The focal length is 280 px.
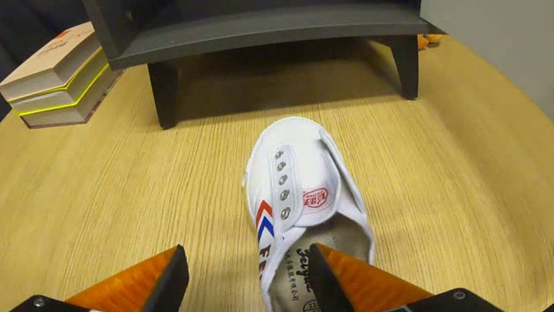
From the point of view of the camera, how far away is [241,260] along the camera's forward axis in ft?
0.700

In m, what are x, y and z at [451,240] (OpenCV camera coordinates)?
(0.155, 0.087, 0.206)

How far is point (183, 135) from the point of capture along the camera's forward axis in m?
0.321

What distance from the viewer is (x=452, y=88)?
34.8 cm

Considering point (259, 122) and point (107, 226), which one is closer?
point (107, 226)

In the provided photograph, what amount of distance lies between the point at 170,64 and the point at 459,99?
379 millimetres

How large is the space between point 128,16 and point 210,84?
0.171 metres

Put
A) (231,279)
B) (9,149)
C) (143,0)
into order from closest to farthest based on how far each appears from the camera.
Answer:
(231,279)
(143,0)
(9,149)

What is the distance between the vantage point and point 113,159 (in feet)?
1.000

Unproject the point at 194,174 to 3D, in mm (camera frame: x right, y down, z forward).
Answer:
(-83, 22, 279)

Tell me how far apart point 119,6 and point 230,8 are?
0.139m

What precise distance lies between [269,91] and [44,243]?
354mm

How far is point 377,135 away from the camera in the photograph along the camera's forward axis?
29.9cm

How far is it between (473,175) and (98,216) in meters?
0.393

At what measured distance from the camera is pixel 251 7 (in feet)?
0.973

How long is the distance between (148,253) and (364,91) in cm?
32.6

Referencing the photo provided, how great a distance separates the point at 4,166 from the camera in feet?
1.022

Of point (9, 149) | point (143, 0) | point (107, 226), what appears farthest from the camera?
point (9, 149)

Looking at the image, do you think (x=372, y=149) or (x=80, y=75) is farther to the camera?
(x=80, y=75)

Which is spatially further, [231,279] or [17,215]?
[17,215]

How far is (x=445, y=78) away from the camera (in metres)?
0.364

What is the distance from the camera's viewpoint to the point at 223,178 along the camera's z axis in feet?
0.897

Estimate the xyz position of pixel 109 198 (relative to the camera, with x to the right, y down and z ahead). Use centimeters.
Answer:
(-17.6, 5.6, 26.4)
